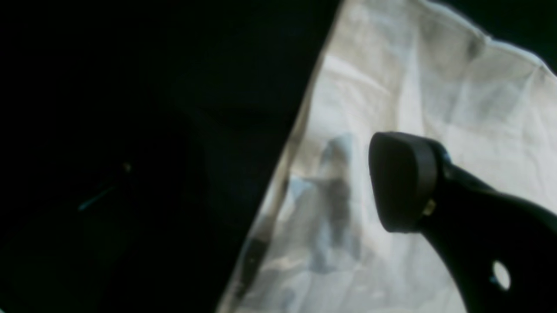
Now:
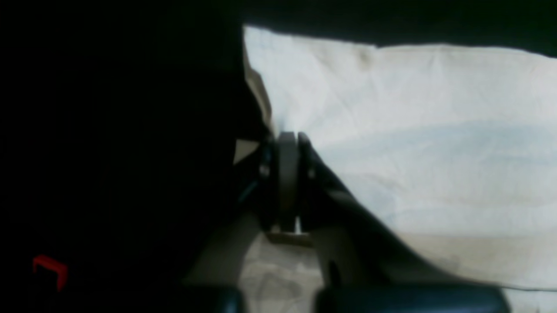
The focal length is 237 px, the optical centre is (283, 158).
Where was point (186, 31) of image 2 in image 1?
[194, 150]
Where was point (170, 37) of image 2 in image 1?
[174, 153]
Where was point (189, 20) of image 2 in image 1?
[199, 139]
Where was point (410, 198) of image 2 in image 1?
out of view
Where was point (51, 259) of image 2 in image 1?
out of view
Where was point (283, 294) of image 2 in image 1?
out of view
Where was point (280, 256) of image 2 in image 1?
out of view
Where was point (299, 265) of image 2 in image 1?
out of view
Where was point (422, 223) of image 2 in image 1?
out of view
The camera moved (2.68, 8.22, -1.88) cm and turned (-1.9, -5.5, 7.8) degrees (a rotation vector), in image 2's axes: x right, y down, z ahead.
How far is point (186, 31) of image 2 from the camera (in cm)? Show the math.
Same point in image 1: (194, 150)
Lens distortion: small
With the camera's turn undone = (194, 150) rotated by (1.9, 5.5, -7.8) degrees = (218, 153)
Disparity in y = 153 - 31 = 122 px
Pixels from centre = 153 - 158 = -5 px
Depth = (focal length * move down - pixels from centre * move ahead) / disparity = (237 * 8.22 - (-5) * (-1.88)) / 122 = (1948.14 - 9.4) / 122 = 1938.74 / 122 = 15.9 cm
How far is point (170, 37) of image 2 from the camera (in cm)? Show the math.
Same point in image 1: (174, 153)
Lens distortion: small
With the camera's turn undone = (174, 153) rotated by (1.9, 5.5, -7.8) degrees = (200, 158)
Disparity in y = 158 - 37 = 121 px
Pixels from centre = 158 - 158 = 0 px
Depth = (focal length * move down - pixels from centre * move ahead) / disparity = (237 * 8.22 - 0 * (-1.88)) / 121 = (1948.14 - 0) / 121 = 1948.14 / 121 = 16.1 cm
